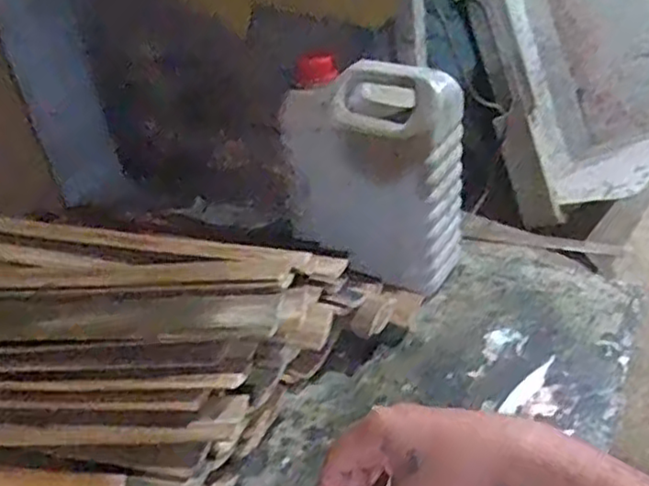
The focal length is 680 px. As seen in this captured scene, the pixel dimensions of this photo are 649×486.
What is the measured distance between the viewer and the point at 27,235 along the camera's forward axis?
0.667m

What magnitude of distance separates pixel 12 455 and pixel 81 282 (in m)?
0.142

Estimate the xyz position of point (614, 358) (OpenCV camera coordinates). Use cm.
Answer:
(26.7, 10.6, 61.4)

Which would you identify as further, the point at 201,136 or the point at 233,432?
the point at 201,136

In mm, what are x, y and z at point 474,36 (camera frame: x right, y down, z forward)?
(248, -342, 1116)

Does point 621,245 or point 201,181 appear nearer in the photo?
point 201,181

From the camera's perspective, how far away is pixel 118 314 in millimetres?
524

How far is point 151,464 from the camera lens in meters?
0.474

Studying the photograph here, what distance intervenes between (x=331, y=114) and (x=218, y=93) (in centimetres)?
25.1

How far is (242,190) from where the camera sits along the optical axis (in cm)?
90.7

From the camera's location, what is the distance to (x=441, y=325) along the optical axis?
67.3 cm

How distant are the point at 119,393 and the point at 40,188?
1.689 ft

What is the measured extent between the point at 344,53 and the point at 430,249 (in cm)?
22.7

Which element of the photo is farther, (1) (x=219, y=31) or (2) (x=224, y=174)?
(2) (x=224, y=174)

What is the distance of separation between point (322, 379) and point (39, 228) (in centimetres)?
31.4

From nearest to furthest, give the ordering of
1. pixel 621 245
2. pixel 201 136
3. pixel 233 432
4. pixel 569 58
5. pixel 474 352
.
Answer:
pixel 233 432, pixel 474 352, pixel 201 136, pixel 621 245, pixel 569 58

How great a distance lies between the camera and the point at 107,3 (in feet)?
2.744

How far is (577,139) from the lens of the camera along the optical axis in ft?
4.290

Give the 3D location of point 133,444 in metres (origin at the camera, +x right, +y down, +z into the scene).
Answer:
(-0.133, 0.141, 0.482)

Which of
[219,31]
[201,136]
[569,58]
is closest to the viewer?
[219,31]

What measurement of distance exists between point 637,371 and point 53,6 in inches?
39.44

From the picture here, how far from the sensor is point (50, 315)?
547 millimetres

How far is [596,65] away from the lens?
1.310 m
